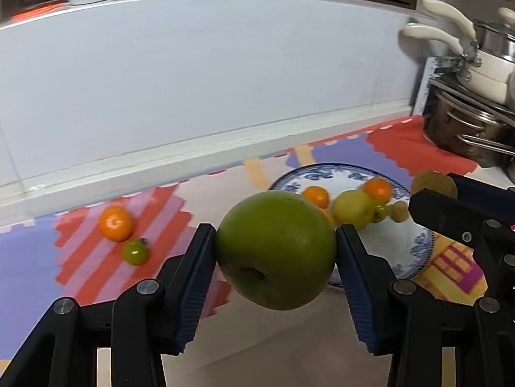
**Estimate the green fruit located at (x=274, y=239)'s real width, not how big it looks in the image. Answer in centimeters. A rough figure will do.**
4 centimeters

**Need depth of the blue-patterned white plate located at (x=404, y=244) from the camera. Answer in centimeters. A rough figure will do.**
32 centimeters

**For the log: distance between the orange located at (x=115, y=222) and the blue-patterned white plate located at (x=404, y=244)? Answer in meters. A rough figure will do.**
0.33 meters

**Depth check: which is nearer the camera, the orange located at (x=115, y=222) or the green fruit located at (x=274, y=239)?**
the green fruit

